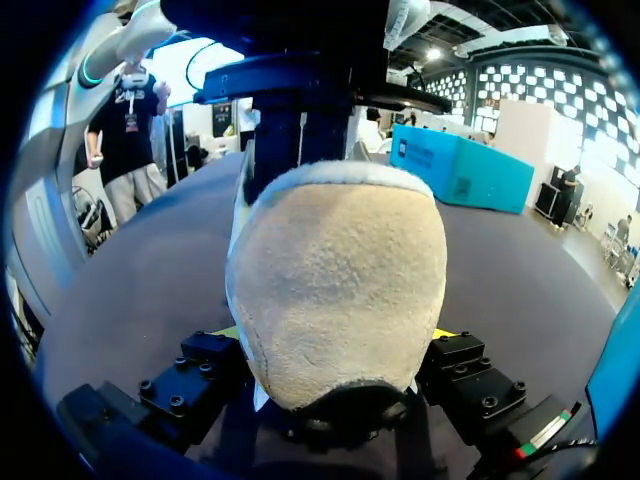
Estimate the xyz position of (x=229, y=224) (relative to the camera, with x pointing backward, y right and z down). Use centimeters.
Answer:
(-26.1, -14.3, -2.9)

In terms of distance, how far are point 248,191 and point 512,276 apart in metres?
0.298

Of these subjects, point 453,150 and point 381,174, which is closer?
point 381,174

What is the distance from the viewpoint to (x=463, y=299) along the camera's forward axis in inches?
6.62

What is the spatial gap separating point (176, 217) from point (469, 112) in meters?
7.270

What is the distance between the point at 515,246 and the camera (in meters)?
0.260

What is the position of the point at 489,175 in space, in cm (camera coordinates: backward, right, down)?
(-34.3, 33.3, -15.1)

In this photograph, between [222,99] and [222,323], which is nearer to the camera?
[222,99]

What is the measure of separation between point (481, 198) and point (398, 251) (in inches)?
17.99

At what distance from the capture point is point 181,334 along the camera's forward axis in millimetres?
119

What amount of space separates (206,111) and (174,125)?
1548mm

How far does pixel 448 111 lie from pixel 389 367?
11.5 centimetres

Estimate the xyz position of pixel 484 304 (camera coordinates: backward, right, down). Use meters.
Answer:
(-0.161, 0.146, 0.057)

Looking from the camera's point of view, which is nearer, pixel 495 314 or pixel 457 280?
pixel 495 314

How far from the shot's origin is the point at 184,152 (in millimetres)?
2277

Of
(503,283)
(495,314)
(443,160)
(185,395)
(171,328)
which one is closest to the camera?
(185,395)

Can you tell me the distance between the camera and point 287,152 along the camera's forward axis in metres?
0.094

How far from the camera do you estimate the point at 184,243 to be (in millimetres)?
218

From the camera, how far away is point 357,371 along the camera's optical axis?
0.053m

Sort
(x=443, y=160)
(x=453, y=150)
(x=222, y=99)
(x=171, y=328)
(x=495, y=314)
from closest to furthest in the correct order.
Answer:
(x=222, y=99)
(x=171, y=328)
(x=495, y=314)
(x=453, y=150)
(x=443, y=160)

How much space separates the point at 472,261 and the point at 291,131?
244 millimetres

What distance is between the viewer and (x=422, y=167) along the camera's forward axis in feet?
1.464

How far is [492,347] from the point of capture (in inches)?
4.76
